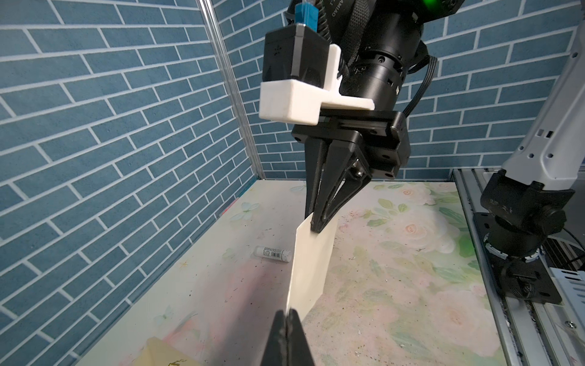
[request] Which is the far one, the white glue stick at (273, 253) or pixel (444, 175)? Reply in plain English.
[reply] Between pixel (444, 175) and the white glue stick at (273, 253), the one that lies farther from the camera is pixel (444, 175).
[request] Which is the far one, pixel (45, 41) or pixel (330, 141)? Reply in plain English.
[reply] Between pixel (330, 141) and pixel (45, 41), the one that lies farther from the camera is pixel (45, 41).
[request] Which is the far one, pixel (338, 163) or pixel (490, 321)? Reply in plain English.
[reply] Between pixel (490, 321) and pixel (338, 163), the one that lies farther from the camera is pixel (490, 321).
